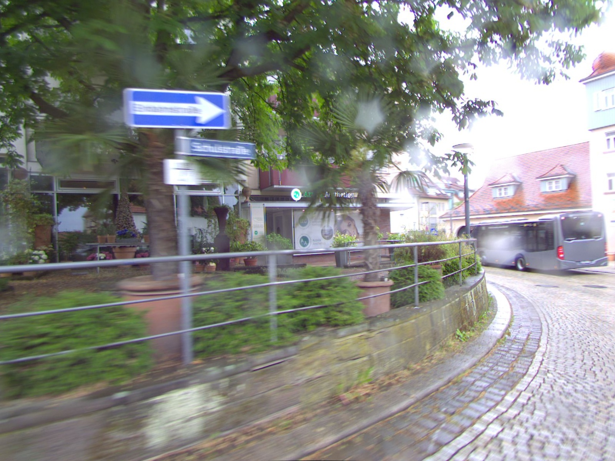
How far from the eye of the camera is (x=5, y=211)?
9.36m

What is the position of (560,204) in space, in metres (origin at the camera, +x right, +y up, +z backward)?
(21.56, 2.13, -31.62)

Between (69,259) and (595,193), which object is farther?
(595,193)

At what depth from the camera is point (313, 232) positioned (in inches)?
676

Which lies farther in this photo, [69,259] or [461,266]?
[69,259]

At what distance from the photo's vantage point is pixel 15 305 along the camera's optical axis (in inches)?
229

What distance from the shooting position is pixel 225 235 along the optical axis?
10161 millimetres

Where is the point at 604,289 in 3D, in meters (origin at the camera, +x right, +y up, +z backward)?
(10.34, -1.97, -12.91)

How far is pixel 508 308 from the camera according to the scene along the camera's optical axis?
8735mm

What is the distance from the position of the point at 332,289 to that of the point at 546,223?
63.7 ft

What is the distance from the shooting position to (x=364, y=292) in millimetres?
4810

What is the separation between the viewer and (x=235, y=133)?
3.71 m

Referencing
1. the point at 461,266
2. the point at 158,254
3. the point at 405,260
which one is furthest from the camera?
the point at 461,266

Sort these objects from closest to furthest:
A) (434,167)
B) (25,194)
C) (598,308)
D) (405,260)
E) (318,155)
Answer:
(318,155) < (434,167) < (405,260) < (598,308) < (25,194)

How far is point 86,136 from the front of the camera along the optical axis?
11.1 ft

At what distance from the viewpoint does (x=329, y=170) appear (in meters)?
4.83

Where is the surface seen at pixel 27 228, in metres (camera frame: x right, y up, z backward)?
(-7.84, 0.06, -10.82)

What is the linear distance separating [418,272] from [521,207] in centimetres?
3414

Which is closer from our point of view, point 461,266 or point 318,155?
point 318,155

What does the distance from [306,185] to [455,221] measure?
38.9 metres

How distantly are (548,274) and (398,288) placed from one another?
1677cm

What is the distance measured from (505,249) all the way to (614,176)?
518 inches

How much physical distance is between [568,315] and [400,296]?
5.06 metres
